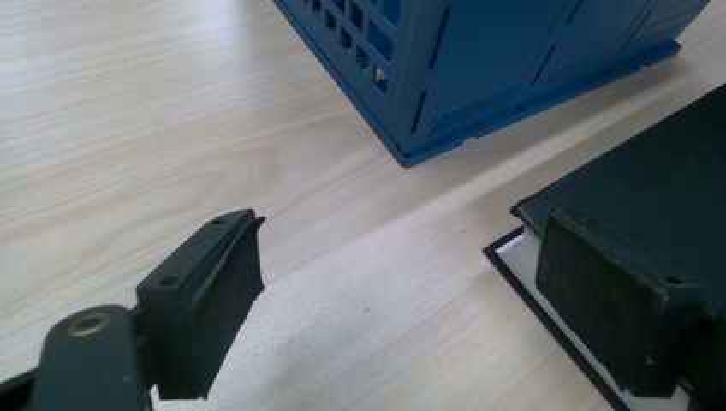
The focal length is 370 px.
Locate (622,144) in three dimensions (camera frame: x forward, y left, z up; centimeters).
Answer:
(16.4, -11.5, 2.7)

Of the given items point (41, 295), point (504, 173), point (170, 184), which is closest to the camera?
point (41, 295)

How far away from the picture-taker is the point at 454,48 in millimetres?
145

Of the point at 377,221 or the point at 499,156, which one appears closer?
the point at 377,221

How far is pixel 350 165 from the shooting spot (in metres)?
0.190

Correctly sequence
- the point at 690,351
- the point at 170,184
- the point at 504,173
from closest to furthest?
the point at 690,351 < the point at 170,184 < the point at 504,173

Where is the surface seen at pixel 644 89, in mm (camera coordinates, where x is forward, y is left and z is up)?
(251, -191, 79)

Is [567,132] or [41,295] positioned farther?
[567,132]

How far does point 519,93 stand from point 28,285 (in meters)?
0.244

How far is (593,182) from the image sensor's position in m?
0.150

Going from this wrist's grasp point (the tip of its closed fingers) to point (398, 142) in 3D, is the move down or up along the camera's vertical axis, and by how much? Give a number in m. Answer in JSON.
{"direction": "up", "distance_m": 0.039}

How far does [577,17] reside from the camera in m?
0.176

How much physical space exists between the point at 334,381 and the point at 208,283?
84mm

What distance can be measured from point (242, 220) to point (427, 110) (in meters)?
0.107

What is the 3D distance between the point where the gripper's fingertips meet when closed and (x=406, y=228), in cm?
6.1

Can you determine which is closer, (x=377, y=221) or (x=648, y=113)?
(x=377, y=221)

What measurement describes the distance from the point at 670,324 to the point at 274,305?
0.124 m

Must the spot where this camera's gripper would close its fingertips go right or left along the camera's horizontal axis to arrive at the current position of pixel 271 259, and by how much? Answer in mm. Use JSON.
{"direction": "left", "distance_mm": 49}

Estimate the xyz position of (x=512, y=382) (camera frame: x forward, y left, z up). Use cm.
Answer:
(14.1, -5.7, -6.8)

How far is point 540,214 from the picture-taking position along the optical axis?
0.139 meters

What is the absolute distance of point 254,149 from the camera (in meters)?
0.189

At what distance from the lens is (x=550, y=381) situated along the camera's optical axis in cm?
14.3

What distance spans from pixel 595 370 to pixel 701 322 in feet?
0.318

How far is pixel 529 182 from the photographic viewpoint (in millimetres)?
196

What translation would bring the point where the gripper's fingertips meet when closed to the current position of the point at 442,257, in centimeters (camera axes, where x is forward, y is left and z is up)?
(5.4, -2.6, -1.6)

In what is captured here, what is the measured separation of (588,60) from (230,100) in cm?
21.0

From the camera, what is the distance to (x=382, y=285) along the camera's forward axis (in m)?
0.157
